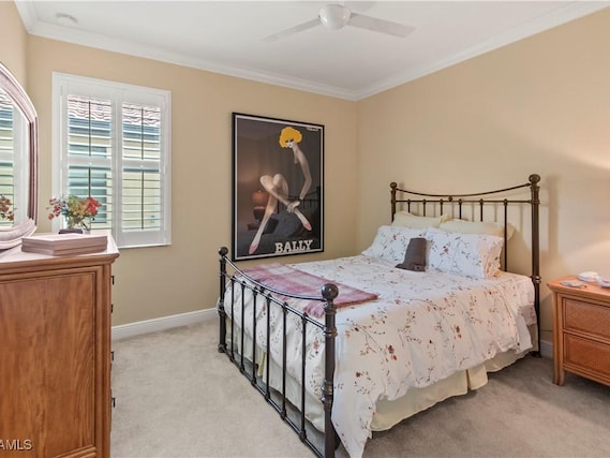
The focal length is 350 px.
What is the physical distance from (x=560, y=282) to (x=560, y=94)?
4.88 feet

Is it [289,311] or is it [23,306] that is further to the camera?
[289,311]

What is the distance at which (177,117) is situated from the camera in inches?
135

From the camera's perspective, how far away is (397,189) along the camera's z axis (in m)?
4.13

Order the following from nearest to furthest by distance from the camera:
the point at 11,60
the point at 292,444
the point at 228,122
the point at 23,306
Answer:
the point at 23,306, the point at 292,444, the point at 11,60, the point at 228,122

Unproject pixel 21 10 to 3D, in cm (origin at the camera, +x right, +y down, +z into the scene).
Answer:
(-203, -157, 248)

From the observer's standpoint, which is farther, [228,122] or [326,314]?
[228,122]

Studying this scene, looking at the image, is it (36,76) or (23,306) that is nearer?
(23,306)

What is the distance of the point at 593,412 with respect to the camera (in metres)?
2.09

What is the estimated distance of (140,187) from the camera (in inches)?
129

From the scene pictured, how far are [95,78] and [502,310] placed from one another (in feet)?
12.4

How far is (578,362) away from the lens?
2.32 metres

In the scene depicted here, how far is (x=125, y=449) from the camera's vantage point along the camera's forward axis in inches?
69.6

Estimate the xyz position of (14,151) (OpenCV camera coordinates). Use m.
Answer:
(-1.53, -0.41, 1.83)

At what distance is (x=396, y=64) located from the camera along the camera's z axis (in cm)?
371

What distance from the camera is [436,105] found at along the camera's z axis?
369cm

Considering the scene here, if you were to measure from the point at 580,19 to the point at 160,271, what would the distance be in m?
4.08

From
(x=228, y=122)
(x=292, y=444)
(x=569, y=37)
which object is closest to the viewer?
(x=292, y=444)

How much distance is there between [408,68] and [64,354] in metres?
3.90

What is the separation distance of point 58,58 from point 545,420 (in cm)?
435

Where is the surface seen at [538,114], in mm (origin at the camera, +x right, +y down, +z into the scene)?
(1928, -948, 2908)

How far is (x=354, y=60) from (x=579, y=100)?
1.97 metres

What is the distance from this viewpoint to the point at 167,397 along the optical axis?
2.24m
